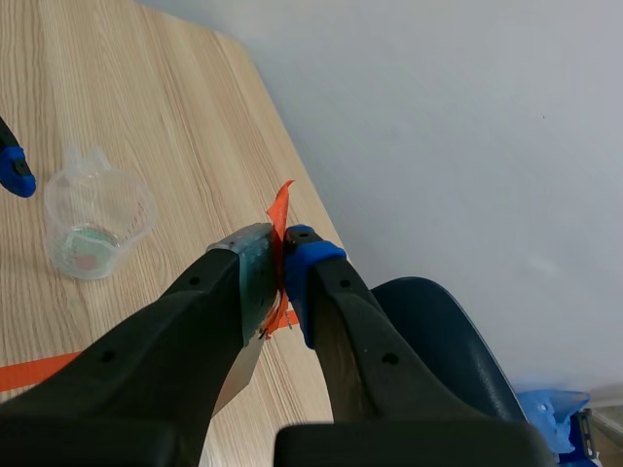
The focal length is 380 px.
Please report the distance between the lens and the spot at pixel (136, 114). Use m. No need to be exact.
=> 0.55 m
Please report the distance between the lens and the spot at pixel (503, 274). Use m. No need to be exact.
=> 1.27 m
Please report the distance between the lens and the spot at pixel (572, 450). Use m. No need to be exact.
=> 1.80 m
Please report the distance between the lens and the spot at pixel (553, 386). Use m. No need to be exact.
=> 1.74 m
Please report the distance between the lens and the spot at pixel (547, 141). Use m. No need to be exact.
=> 0.93 m
